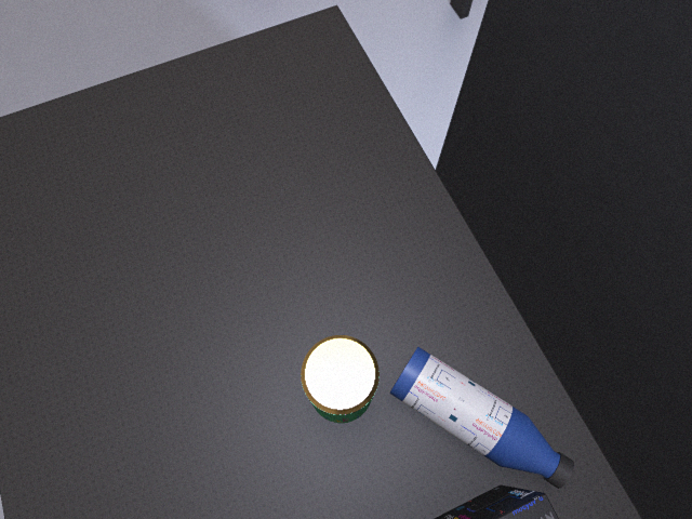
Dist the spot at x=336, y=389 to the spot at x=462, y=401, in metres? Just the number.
0.135
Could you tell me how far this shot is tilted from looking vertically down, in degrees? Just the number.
21
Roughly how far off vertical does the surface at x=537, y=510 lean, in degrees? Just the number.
90
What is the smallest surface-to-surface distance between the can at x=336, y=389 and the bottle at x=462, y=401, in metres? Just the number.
0.016
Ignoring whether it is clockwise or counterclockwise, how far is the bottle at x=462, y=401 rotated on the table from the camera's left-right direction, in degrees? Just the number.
33
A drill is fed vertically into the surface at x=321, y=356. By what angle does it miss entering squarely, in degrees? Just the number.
0
